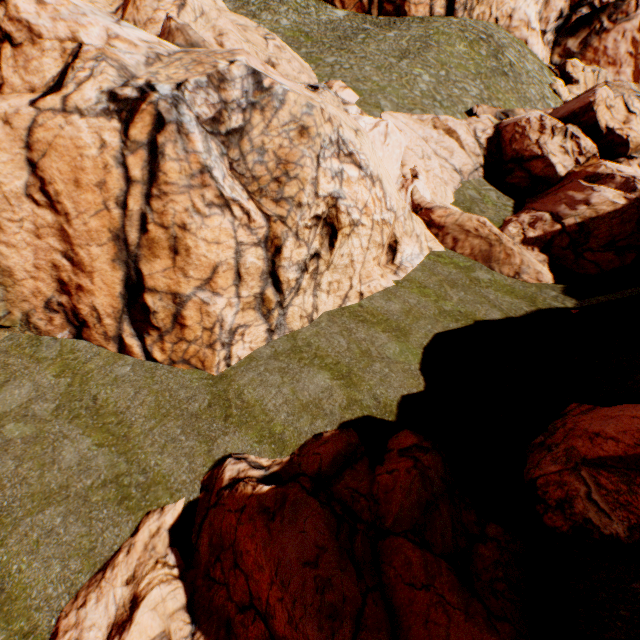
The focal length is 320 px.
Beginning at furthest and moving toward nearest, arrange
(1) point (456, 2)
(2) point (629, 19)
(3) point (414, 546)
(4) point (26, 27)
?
(2) point (629, 19)
(1) point (456, 2)
(4) point (26, 27)
(3) point (414, 546)

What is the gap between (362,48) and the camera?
30.9 meters

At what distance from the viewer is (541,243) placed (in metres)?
17.4

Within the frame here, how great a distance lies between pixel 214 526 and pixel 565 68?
64.0m

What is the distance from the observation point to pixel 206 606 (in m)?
6.62

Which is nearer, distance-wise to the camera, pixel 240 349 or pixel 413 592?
pixel 413 592

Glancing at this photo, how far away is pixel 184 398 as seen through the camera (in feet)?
32.3

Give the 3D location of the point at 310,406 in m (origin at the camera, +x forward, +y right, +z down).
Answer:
(9.98, -0.30, 2.70)

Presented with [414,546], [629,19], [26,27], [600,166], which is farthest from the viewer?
[629,19]

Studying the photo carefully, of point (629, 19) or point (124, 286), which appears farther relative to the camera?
point (629, 19)

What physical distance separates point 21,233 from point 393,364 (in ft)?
40.8

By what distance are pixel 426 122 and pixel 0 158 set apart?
944 inches

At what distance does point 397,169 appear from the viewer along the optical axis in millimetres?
18203

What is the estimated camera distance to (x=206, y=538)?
7402mm

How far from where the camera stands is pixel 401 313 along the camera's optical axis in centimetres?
1316

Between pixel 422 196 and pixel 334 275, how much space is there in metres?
9.48

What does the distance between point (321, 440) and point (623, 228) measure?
746 inches

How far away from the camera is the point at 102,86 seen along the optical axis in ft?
29.3

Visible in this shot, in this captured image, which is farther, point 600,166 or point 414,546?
point 600,166

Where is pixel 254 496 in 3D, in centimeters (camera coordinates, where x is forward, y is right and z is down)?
(721, -148, 398)

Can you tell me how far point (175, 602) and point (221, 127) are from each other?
478 inches

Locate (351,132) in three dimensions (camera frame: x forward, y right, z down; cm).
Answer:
(1150, 113, -674)

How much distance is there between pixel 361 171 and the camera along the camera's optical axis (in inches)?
451
